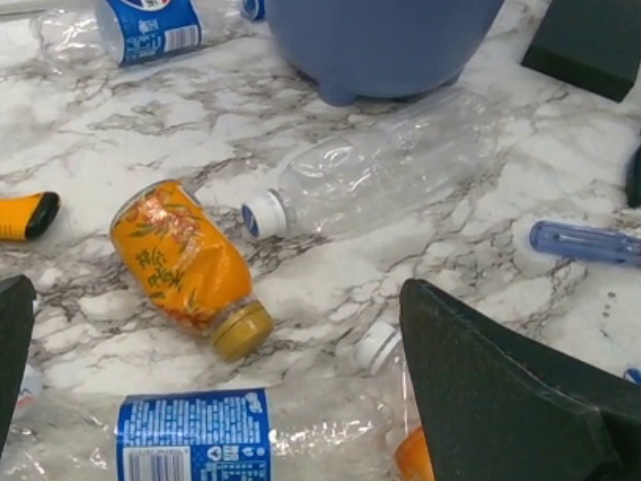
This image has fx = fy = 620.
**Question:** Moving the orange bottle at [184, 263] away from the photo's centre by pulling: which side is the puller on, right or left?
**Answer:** Left.

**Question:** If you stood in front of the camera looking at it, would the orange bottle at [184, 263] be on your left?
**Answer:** No.

